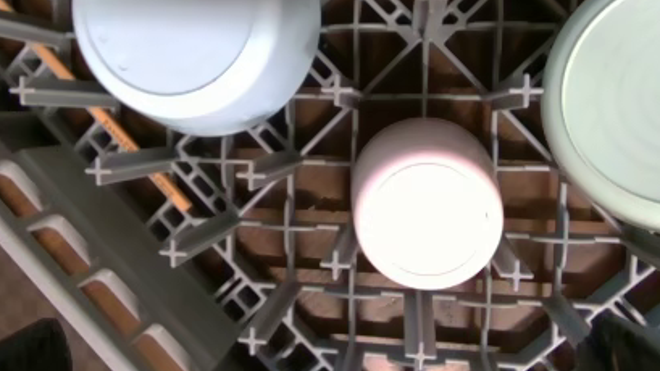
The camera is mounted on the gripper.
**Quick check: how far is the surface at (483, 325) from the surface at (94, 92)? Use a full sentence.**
In the real scene, the surface at (483, 325) and the surface at (94, 92) are separated by 25.7 centimeters, point to point.

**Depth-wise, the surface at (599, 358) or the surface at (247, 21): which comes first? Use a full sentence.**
Of the surface at (599, 358) and the surface at (247, 21), the lower depth value goes to the surface at (599, 358).

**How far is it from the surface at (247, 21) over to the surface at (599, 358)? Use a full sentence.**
The surface at (247, 21) and the surface at (599, 358) sit about 18.0 centimeters from each other.

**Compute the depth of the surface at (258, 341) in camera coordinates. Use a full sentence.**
Looking through the camera, the surface at (258, 341) is about 24.0 centimeters away.

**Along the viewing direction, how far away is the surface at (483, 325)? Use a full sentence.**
The camera sees the surface at (483, 325) at a depth of 30.8 centimeters.

